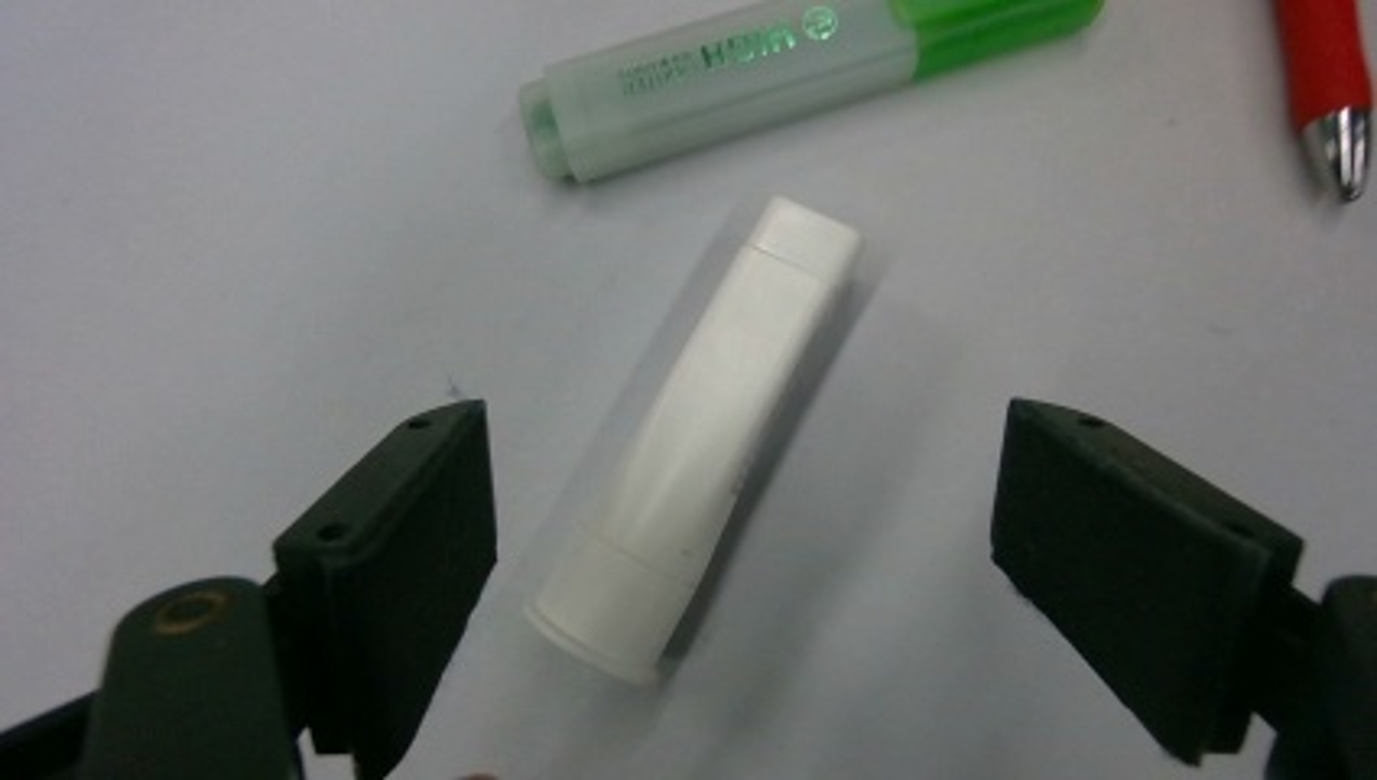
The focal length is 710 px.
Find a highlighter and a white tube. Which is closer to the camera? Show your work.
Highlighter: at (768, 63), depth ≈ 14.4 cm
White tube: at (615, 596), depth ≈ 11.8 cm
Depths: 11.8 < 14.4
Closer: white tube
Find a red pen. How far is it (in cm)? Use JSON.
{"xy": [1323, 40], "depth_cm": 13.6}
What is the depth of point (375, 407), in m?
0.154
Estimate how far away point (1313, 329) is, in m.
0.135
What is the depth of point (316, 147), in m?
0.168
